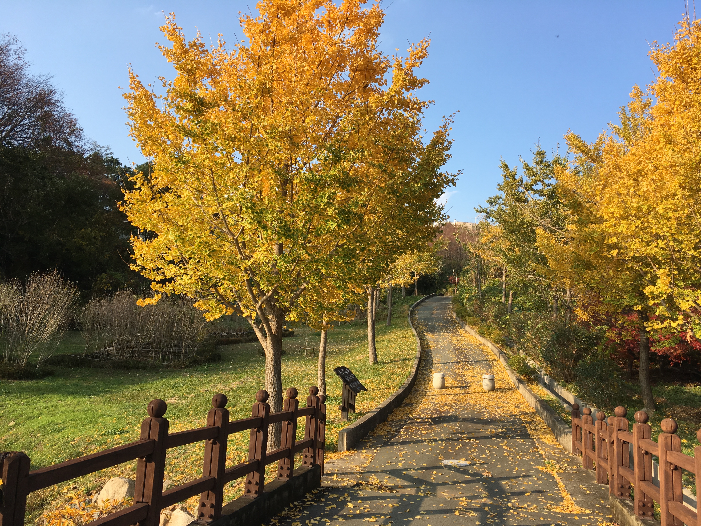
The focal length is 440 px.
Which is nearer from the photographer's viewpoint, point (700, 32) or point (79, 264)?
point (700, 32)

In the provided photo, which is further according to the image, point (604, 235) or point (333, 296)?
point (604, 235)

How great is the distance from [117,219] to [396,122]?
28.1 metres

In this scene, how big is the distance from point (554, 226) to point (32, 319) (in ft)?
75.2

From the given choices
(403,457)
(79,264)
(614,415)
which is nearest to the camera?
(614,415)

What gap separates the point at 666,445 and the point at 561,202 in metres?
15.9

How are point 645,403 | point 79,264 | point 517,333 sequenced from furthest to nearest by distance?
point 79,264 > point 517,333 > point 645,403

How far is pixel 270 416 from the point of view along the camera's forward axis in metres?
4.88

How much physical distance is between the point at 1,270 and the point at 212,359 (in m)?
14.7

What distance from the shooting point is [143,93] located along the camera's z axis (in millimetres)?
6871

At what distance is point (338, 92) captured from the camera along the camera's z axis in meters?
8.02

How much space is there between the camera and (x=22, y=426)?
11312 mm

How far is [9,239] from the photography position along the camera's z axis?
84.6ft

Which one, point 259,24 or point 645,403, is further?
point 645,403

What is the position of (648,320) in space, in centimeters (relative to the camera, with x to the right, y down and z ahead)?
(789, 152, 1155)

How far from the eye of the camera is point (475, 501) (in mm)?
5551

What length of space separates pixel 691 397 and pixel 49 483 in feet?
52.9

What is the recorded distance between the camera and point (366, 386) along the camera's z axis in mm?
13945

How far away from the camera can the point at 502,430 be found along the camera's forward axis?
9.66 metres

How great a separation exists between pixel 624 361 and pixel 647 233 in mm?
8957

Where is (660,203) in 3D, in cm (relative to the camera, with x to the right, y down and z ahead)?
(559, -107, 784)

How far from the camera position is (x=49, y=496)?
7.88 m

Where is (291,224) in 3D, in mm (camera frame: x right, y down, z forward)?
(-854, -565, 6363)
